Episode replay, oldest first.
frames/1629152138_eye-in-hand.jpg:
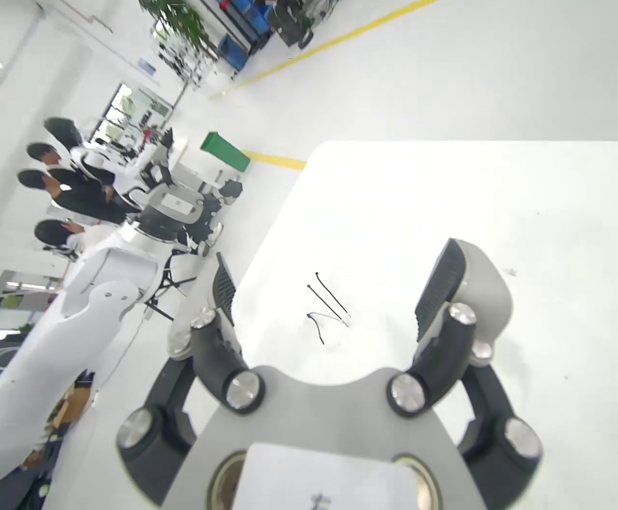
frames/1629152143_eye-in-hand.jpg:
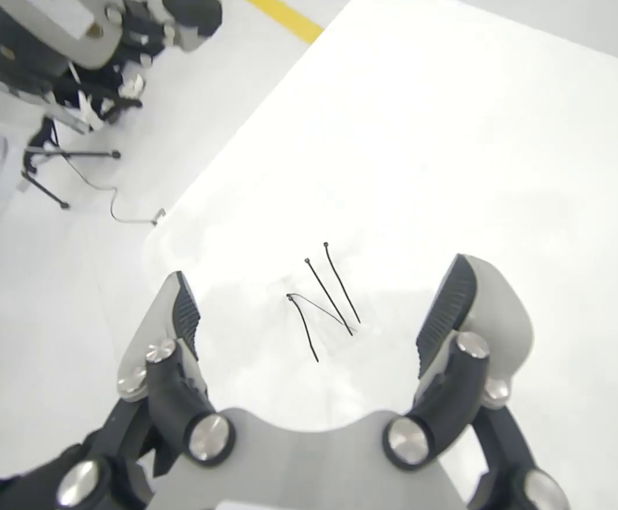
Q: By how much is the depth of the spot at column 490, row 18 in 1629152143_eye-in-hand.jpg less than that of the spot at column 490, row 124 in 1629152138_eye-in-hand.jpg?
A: 74cm
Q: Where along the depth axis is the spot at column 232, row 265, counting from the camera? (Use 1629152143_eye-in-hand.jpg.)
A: 37cm
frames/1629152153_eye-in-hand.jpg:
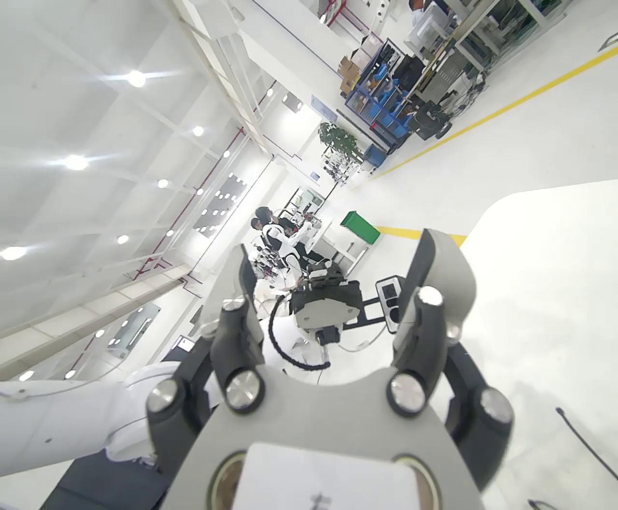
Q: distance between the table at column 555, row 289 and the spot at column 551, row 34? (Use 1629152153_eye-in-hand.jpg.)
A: 359cm
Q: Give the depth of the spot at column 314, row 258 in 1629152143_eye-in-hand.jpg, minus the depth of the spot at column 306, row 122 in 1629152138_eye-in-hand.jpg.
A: -185cm
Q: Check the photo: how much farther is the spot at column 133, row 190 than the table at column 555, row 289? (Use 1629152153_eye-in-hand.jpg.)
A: 407cm
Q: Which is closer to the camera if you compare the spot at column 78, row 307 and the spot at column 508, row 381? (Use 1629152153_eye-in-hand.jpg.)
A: the spot at column 508, row 381
